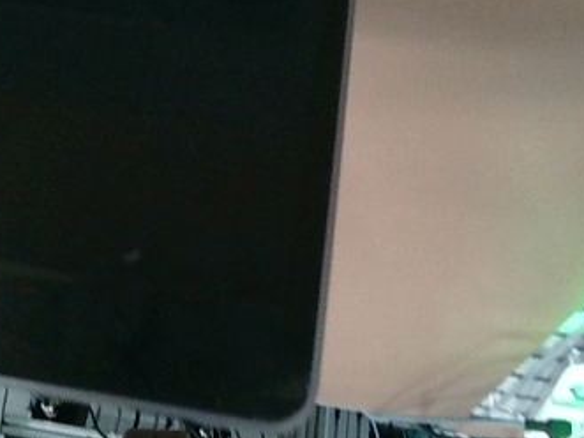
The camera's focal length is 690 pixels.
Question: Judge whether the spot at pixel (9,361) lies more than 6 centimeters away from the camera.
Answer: Yes.

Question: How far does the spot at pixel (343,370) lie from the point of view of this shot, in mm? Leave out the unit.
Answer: 610

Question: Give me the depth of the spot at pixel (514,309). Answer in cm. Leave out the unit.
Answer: 49.9

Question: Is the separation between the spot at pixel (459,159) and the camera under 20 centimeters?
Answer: No.

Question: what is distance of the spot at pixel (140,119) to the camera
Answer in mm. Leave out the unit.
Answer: 162

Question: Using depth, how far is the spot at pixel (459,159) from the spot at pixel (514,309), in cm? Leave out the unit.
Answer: 16.9

